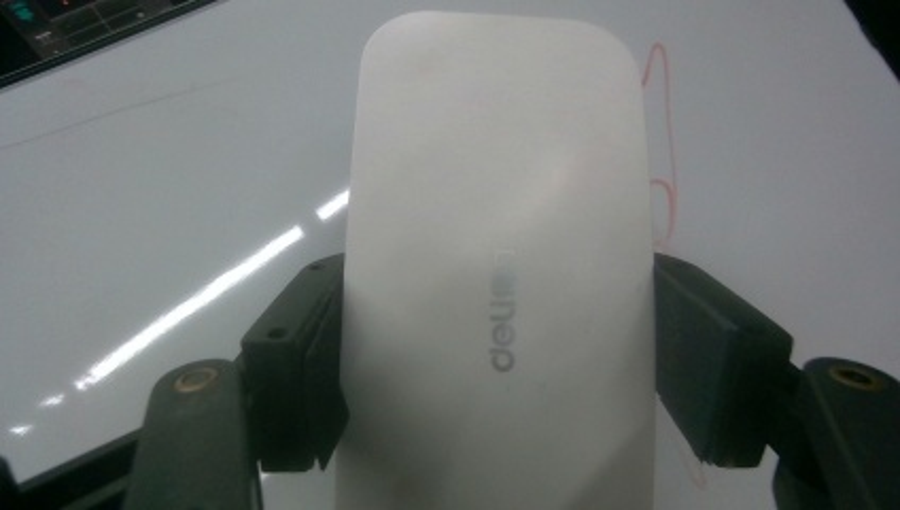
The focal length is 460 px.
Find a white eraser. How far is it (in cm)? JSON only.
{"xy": [497, 360], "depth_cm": 8.6}
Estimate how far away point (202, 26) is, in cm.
15.9
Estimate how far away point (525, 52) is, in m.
0.096
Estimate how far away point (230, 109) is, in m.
0.159
